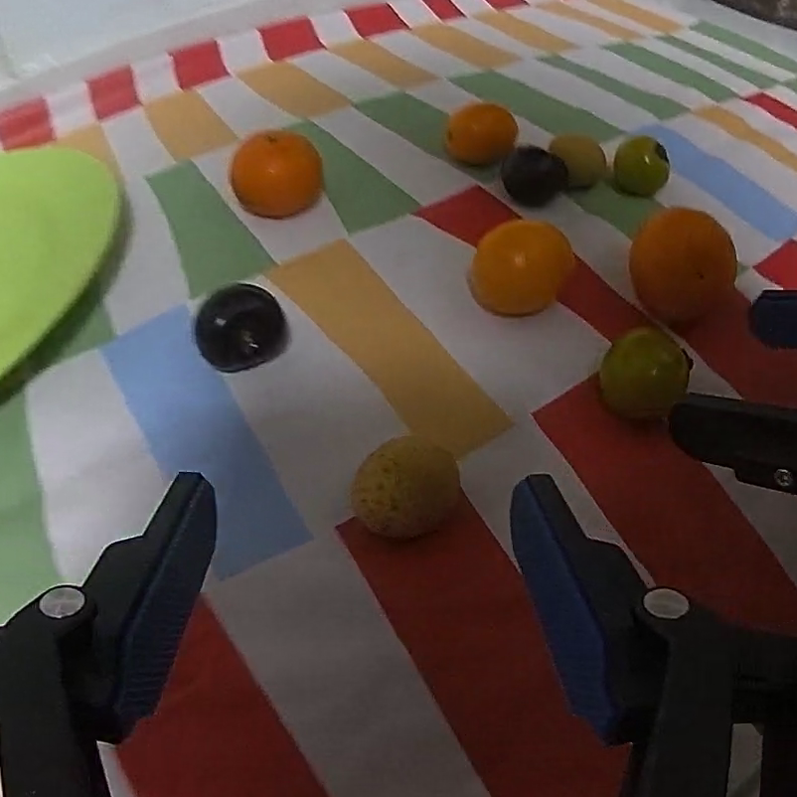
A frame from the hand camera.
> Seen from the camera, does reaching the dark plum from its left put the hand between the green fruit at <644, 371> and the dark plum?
no
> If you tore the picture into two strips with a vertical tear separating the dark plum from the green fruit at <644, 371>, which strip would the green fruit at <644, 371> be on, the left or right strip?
right
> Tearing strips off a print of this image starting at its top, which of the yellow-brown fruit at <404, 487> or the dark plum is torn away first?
the dark plum
